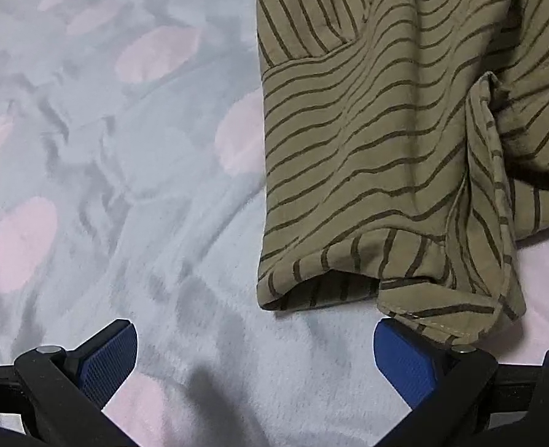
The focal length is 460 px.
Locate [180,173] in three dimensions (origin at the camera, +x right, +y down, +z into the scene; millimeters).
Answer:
(-54, -29, 260)

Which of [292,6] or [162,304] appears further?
[292,6]

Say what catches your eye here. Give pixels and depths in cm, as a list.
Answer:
- bed (39,102): 36.0 cm

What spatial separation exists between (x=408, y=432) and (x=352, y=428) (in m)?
0.103

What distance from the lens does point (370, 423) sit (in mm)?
162

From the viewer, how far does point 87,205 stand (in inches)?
10.48

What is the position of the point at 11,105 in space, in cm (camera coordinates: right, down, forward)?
(-25.0, -11.2, 37.5)

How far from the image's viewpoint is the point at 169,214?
245mm

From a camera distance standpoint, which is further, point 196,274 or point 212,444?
point 196,274

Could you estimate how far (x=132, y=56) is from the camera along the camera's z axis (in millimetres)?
354

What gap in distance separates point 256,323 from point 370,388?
2.27 inches

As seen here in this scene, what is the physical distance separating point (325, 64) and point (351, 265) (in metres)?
0.134

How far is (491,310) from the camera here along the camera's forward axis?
14.3cm

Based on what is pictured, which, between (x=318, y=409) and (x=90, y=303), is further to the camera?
(x=90, y=303)

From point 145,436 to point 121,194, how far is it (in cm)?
14.4

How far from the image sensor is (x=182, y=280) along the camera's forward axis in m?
0.219

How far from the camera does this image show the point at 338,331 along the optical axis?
187 mm

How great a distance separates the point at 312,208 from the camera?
0.204 m
